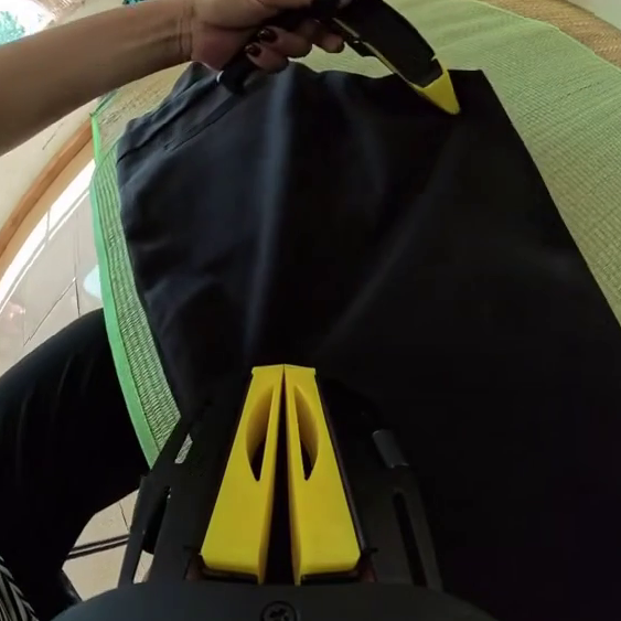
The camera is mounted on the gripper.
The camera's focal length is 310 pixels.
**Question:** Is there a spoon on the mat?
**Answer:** No, there is no spoon on the mat.

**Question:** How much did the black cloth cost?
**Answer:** I can't tell the cloth's price from the photo.

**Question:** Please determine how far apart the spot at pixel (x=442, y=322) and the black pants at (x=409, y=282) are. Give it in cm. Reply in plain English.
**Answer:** 2.6 centimetres

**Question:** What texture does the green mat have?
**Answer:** It has a woven texture.

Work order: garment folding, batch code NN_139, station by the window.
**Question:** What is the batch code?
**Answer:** NN_139

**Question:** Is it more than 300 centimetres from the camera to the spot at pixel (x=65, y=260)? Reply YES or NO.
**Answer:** NO

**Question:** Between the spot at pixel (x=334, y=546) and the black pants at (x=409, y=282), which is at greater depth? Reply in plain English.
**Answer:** Farther: the black pants at (x=409, y=282)

